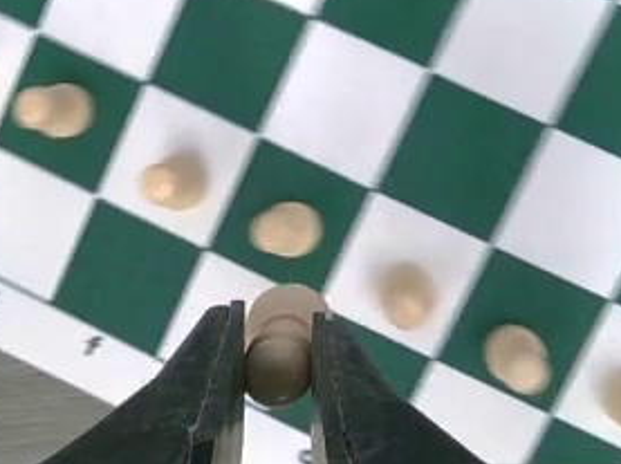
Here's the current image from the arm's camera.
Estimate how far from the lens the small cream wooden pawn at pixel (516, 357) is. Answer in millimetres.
The camera is 237 mm from the small cream wooden pawn at pixel (516, 357).
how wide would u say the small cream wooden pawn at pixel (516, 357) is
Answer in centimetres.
Around 2.0 cm across.
